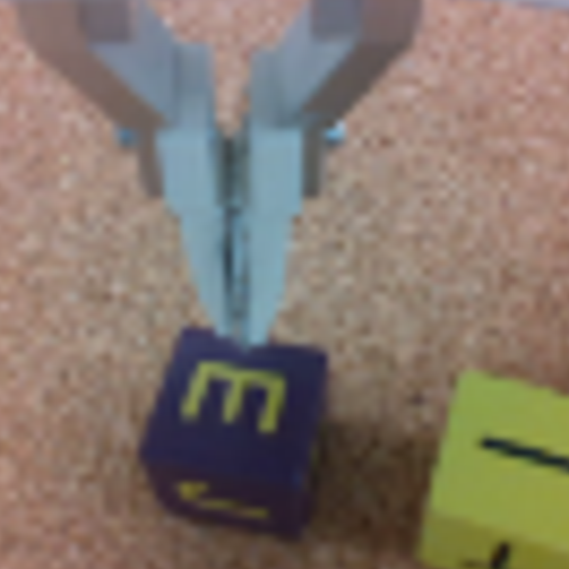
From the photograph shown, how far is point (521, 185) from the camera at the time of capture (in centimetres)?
26.9

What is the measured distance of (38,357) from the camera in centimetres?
24.4

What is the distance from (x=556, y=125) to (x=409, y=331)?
88 millimetres

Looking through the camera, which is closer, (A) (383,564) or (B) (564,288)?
(A) (383,564)

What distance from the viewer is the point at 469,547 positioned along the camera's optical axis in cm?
19.1

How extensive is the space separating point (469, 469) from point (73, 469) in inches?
3.90

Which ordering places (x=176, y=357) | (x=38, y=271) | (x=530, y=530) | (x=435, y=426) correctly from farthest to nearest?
(x=38, y=271) → (x=435, y=426) → (x=176, y=357) → (x=530, y=530)

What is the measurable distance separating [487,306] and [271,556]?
0.291 ft

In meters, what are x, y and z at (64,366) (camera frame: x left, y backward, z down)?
(0.059, -0.242, 0.022)

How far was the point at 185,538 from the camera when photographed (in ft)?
0.704

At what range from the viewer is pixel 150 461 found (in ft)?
0.628

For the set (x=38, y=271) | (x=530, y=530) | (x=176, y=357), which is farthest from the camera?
(x=38, y=271)

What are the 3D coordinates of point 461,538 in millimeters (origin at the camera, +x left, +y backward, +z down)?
(-36, -189, 53)

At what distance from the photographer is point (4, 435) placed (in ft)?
0.759

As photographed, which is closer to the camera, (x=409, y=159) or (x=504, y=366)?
(x=504, y=366)

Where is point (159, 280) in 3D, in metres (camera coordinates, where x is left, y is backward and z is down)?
(0.035, -0.256, -0.001)

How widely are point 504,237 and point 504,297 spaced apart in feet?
0.067

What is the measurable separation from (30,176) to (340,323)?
10.9 centimetres

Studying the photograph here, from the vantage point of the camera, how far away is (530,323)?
9.58 inches

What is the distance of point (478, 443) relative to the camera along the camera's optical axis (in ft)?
0.616

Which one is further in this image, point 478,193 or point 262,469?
point 478,193

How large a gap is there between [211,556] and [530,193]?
0.138 m

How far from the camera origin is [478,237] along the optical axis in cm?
25.9
